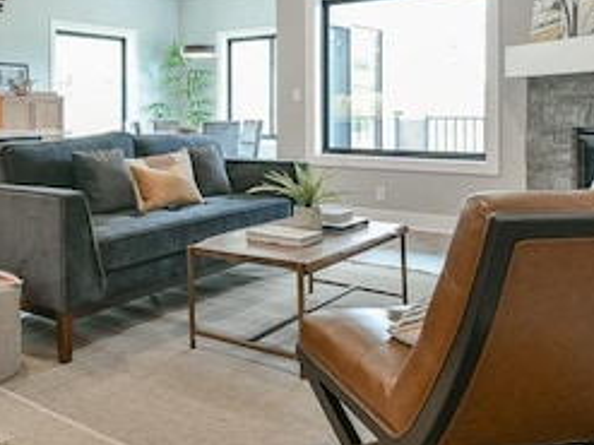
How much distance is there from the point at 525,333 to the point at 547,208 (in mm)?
261

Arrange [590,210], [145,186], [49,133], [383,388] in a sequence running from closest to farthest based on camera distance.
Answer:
[590,210] → [383,388] → [145,186] → [49,133]

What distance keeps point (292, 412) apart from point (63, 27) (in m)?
6.49

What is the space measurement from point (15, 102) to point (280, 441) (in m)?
5.33

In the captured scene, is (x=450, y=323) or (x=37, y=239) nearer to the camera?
(x=450, y=323)

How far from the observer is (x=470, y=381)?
155 centimetres

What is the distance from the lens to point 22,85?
6600 mm

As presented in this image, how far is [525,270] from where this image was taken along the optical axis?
1.42 metres

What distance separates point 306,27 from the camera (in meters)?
6.47

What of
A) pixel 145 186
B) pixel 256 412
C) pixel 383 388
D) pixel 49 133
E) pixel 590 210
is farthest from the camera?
pixel 49 133

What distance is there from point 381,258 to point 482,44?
2182 mm

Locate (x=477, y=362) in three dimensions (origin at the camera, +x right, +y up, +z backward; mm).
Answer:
(333, -261, -1520)

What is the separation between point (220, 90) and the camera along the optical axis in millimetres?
9183

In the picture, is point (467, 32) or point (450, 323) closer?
point (450, 323)

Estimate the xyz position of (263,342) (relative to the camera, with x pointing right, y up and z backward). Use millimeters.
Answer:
(-182, -519, -3205)

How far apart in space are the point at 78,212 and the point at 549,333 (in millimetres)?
1928

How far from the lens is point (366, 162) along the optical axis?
644 cm

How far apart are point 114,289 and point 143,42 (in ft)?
21.1

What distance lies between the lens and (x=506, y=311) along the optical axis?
1.47 m

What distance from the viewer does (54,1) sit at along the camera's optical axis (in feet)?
24.4

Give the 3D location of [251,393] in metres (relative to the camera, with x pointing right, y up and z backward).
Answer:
(-0.20, -0.63, -2.72)

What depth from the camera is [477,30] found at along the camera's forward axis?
5.95m

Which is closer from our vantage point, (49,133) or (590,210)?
(590,210)
